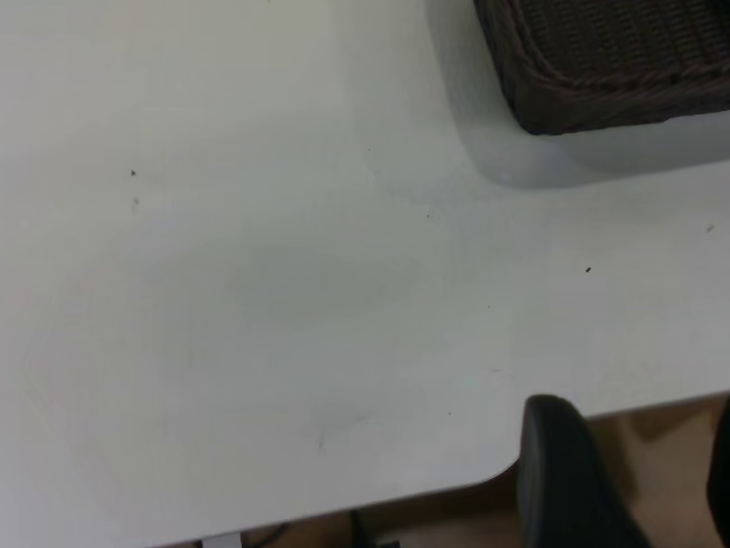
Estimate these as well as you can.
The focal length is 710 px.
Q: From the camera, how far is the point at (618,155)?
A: 0.485m
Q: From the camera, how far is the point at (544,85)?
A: 0.386m
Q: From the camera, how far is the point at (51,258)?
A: 0.448m
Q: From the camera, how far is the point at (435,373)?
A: 0.426m
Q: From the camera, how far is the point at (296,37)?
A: 0.515m
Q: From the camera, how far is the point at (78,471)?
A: 0.402m
